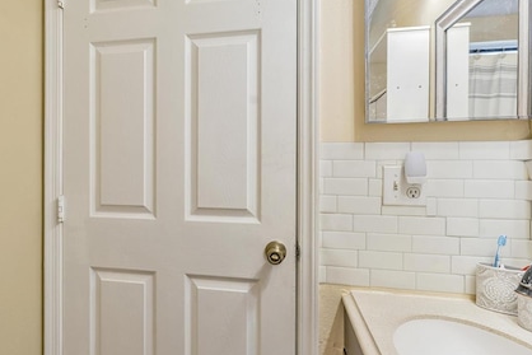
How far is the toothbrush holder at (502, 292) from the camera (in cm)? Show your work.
Edge pixels: (503, 265), (494, 312)
Real span ≈ 12.5 cm
Span in the image = sqrt((503 - 494)^2 + (312 - 265)^2) = 48 px
Focal length ≈ 340 px
Depth = focal length * real span / span in the image = 340 * 12.5 / 48 = 88.5 cm
